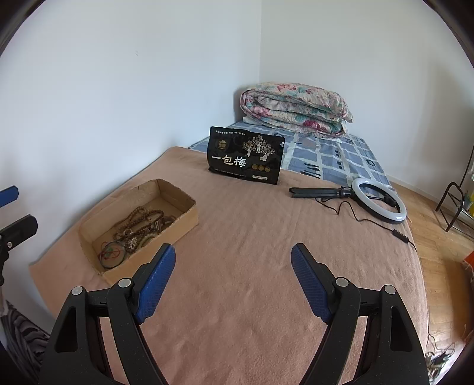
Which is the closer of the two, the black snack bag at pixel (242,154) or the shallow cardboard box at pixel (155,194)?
It's the shallow cardboard box.
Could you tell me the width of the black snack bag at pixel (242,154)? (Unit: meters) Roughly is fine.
0.15 meters wide.
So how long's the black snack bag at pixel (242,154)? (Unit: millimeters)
Somewhere around 235 millimeters.
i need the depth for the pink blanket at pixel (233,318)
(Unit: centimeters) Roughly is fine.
It's roughly 25 centimeters from the lens.
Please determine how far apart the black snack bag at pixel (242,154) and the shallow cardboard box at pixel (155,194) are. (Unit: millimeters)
The distance is about 284 millimeters.
